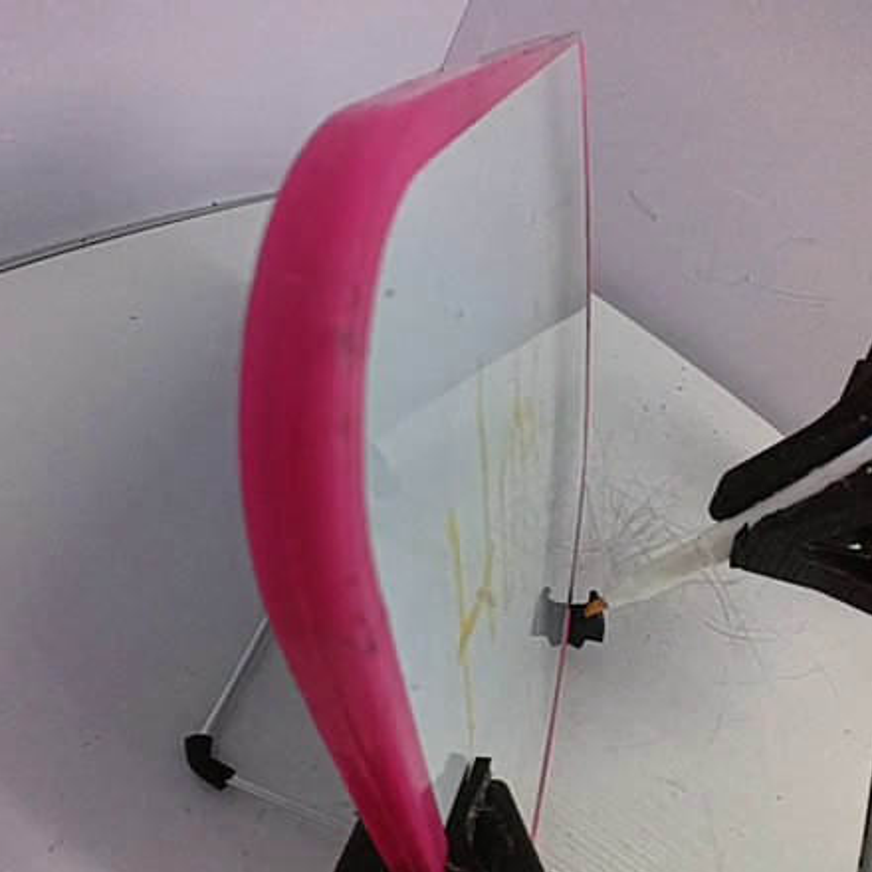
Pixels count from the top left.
gripper tip distance to the marker at pixel (863, 450) (m) = 0.137
